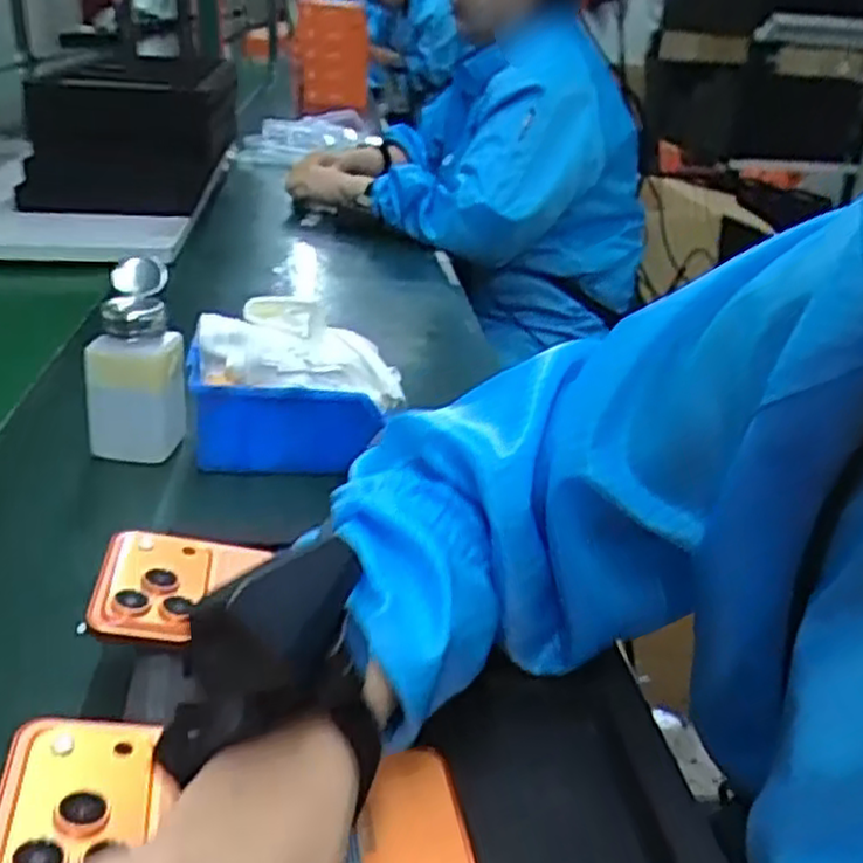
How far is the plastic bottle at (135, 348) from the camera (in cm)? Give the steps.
Opposite edges: (131, 256), (139, 463)
Physical size ≈ 14.0 cm
Size in the image = sqrt((139 - 131)^2 + (463 - 256)^2) = 207 px
Focal length ≈ 860 px
Distance from the camera = focal length * physical size / size in the image = 860 * 14.0 / 207 = 58.2 cm
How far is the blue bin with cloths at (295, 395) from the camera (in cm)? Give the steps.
Opposite edges: (188, 384), (402, 386)
Physical size ≈ 15.1 cm
Size in the image = sqrt((402 - 188)^2 + (386 - 384)^2) = 214 px
Distance from the camera = focal length * physical size / size in the image = 860 * 15.1 / 214 = 60.7 cm
